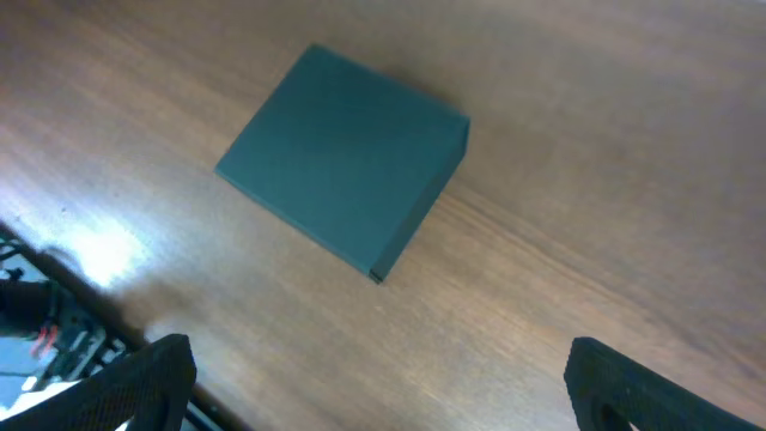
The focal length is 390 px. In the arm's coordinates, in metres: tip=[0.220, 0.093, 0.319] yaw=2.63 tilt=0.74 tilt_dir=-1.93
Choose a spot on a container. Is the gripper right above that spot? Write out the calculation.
Container: at (341, 156)
Going straight down, the gripper lands at: (422, 340)
Gap right in the image ≈ -0.075 m
Gap up in the image ≈ 0.177 m
Image right, in the arm's axes = (cos(yaw), sin(yaw)) = (cos(2.63), sin(2.63)) = (-0.872, 0.490)
Image up, in the arm's axes = (-sin(yaw), cos(yaw)) = (-0.490, -0.872)
Move = gap right * image right + gap up * image up = -0.075 * (-0.872, 0.490) + 0.177 * (-0.490, -0.872) = (-0.021, -0.191) m
Goal = tip + move = (0.220, 0.093) + (-0.021, -0.191) = (0.199, -0.098) m
Distance to move = sqrt((-0.021)^2 + (-0.191)^2) = 0.192 m
Lined up (within 0.02 m)? 0.192 >= 0.02, so no
